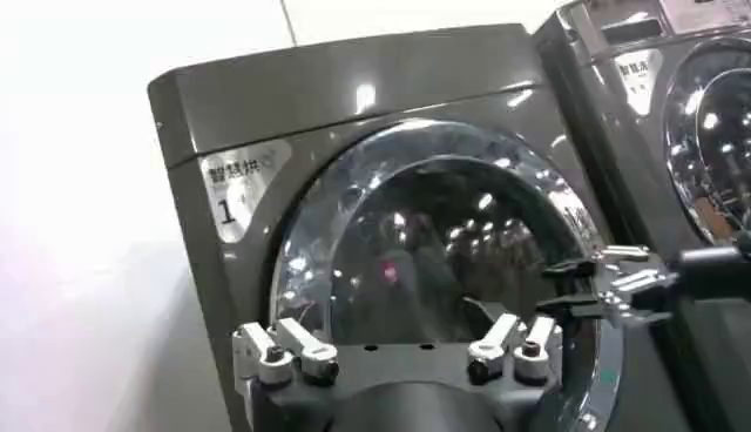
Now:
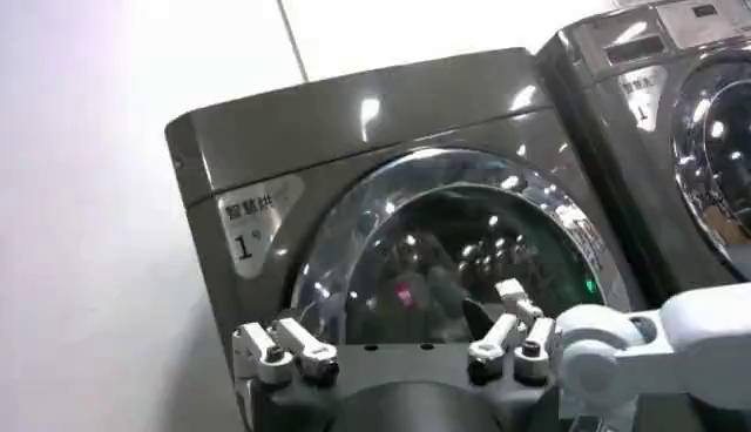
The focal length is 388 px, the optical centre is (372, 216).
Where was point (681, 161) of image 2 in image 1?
[673, 149]
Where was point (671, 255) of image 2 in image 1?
[659, 239]
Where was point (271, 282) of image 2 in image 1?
[253, 253]
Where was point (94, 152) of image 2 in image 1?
[76, 120]
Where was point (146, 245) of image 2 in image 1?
[129, 219]
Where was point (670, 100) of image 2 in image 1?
[665, 85]
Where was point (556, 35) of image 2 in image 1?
[554, 14]
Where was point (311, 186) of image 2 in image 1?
[298, 152]
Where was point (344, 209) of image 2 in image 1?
[329, 180]
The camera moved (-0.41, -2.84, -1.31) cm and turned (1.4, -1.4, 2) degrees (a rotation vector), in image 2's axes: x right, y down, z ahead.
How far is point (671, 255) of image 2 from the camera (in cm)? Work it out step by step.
Match in image 1: (659, 239)
Lens distortion: small
Corrected for the turn = (659, 239) rotated by (-1.4, 1.4, -2) degrees = (675, 239)
Disparity in y = 239 − 255 = -16 px
Pixels from centre = 239 − 216 = 23 px
Depth = (focal length × move down − pixels from centre × move ahead) / disparity = (388 × (-2.84) − 23 × (-1.31)) / (-16) = (-1101.92 − (-30.13)) / (-16) = -1071.79 / (-16) = 67.0 cm
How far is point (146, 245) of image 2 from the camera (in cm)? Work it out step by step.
Match in image 1: (129, 219)
Lens distortion: small
Corrected for the turn = (129, 219) rotated by (-1.4, 1.4, -2) degrees = (142, 237)
Disparity in y = 237 − 245 = -8 px, too small to triangulate
Depth by eye ≈ 113.6 cm
